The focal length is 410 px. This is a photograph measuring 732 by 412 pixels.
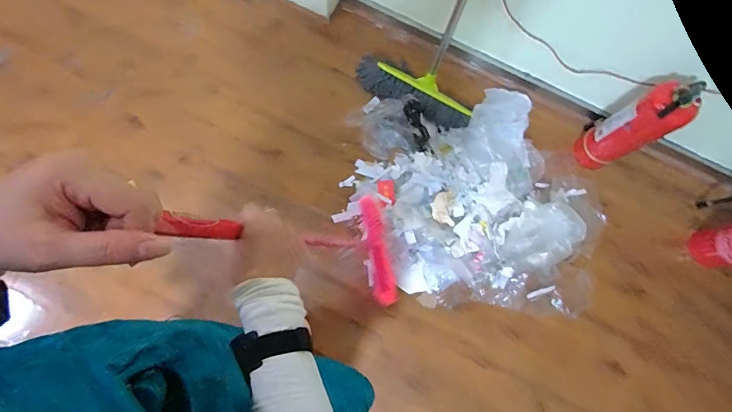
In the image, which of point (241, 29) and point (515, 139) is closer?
point (515, 139)

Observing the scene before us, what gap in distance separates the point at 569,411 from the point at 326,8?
150.5 centimetres

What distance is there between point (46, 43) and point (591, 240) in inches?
79.28

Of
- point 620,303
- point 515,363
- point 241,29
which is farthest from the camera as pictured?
point 241,29

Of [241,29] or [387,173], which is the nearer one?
[387,173]

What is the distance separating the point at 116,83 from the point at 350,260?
102.6 centimetres

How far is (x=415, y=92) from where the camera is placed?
1.349 meters

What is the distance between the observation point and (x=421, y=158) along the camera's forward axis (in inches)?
51.67

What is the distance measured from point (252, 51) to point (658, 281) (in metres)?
1.592

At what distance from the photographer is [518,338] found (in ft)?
4.115

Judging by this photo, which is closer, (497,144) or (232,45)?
(497,144)

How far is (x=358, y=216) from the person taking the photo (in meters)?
1.315

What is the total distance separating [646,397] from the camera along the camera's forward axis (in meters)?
1.184

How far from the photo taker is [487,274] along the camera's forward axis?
1.272m

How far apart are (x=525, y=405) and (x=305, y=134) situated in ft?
3.525

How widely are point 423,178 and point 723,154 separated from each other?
99.3 cm

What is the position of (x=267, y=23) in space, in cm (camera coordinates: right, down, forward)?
(-36.0, -66.5, 149.5)

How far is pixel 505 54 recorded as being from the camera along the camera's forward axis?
1.363 meters

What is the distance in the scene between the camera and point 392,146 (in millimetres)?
1352

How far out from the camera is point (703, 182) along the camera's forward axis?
139.7 centimetres

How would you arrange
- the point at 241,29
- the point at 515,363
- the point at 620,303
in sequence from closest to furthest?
the point at 515,363 → the point at 620,303 → the point at 241,29

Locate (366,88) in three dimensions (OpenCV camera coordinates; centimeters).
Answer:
(0.3, -40.1, 140.5)

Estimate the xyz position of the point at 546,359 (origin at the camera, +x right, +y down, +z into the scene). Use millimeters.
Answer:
(539, 458, 1228)
